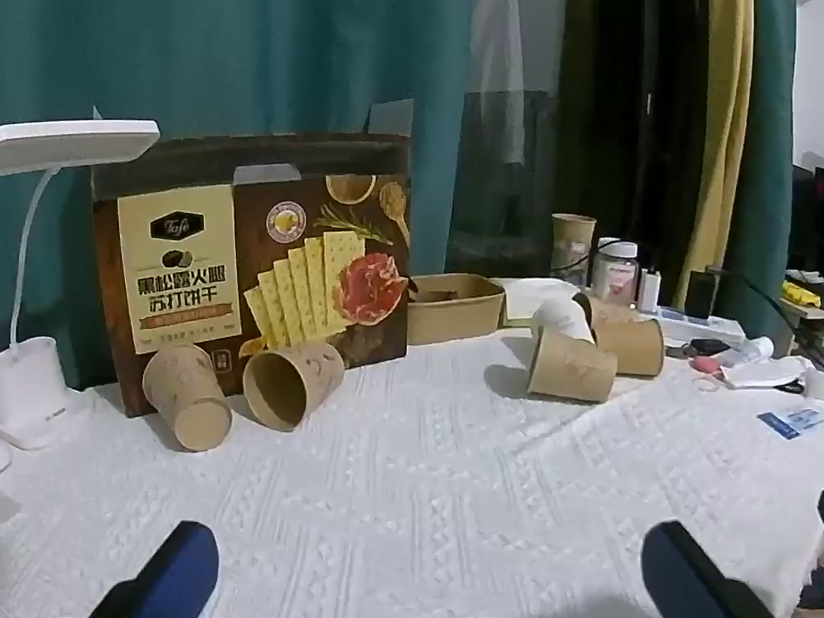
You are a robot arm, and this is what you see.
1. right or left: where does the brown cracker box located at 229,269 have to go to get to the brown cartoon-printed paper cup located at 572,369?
Right.
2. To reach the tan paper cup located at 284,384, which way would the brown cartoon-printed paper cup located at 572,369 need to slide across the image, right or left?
Left.
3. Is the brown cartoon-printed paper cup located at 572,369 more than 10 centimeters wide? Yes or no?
No.
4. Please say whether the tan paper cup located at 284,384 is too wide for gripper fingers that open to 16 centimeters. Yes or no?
No.
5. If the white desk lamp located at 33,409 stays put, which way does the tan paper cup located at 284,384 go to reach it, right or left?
Left.
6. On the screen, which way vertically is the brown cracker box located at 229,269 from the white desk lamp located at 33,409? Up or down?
Up.
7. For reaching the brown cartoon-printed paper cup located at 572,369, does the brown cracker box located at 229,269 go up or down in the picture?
Down.
